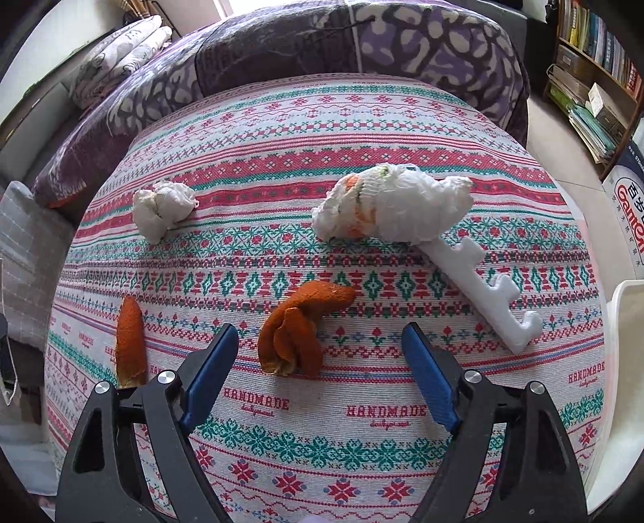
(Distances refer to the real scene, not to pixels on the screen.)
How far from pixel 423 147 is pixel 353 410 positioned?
0.18 metres

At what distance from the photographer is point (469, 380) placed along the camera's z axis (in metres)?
0.07

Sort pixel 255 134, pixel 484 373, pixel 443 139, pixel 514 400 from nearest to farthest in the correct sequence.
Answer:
pixel 514 400 < pixel 484 373 < pixel 443 139 < pixel 255 134

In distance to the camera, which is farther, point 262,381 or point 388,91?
point 388,91

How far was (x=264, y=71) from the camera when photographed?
0.28m

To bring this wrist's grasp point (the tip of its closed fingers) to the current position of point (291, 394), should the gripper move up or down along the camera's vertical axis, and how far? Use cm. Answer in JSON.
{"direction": "down", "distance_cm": 3.2}

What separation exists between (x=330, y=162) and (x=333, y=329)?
11.6 cm

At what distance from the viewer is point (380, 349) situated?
0.12 m

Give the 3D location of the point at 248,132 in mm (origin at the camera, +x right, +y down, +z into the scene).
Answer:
(-69, -122, 202)

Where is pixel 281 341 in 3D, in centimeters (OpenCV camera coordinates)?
(-1.9, 3.6, 10.9)

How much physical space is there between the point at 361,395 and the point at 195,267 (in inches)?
5.34

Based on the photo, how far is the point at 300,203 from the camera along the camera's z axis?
16.4 cm

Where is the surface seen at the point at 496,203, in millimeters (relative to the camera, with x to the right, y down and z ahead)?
(116, -40, 133)

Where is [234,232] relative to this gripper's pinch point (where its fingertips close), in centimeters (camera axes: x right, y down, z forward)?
(-6.2, -5.7, 3.4)

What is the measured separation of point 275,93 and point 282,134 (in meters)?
0.11

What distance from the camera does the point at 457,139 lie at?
0.17 m

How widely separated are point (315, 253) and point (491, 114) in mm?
348

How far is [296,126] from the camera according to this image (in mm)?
193

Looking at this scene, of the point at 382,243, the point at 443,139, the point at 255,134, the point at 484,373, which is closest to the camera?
the point at 484,373

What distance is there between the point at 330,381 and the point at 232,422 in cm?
6.3

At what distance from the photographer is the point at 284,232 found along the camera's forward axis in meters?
0.16

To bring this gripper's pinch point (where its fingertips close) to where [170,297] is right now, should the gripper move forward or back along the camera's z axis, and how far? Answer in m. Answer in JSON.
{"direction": "forward", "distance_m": 0.026}

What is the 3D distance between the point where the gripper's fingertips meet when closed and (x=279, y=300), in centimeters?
3.1

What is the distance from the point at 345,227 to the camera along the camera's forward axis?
125 millimetres

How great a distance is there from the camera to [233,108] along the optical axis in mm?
239

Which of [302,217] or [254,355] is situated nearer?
[254,355]
